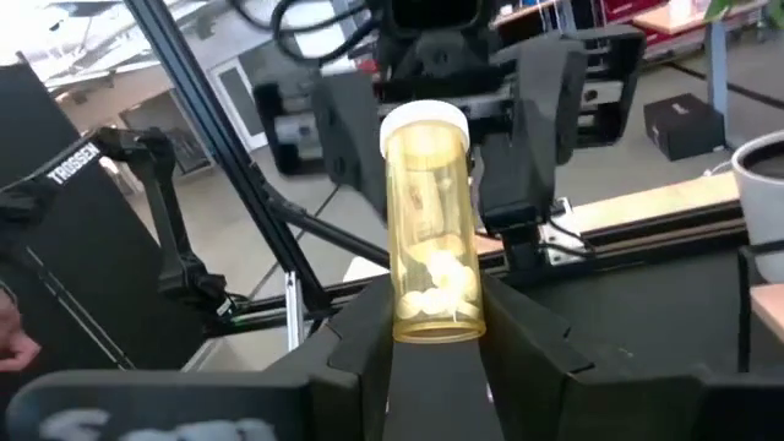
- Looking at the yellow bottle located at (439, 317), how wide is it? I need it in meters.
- about 0.022m
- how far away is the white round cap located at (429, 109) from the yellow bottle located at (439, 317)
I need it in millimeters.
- about 59mm
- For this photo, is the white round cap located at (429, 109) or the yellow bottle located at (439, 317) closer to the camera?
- the yellow bottle
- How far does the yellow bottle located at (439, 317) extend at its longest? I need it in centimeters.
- about 6.7cm
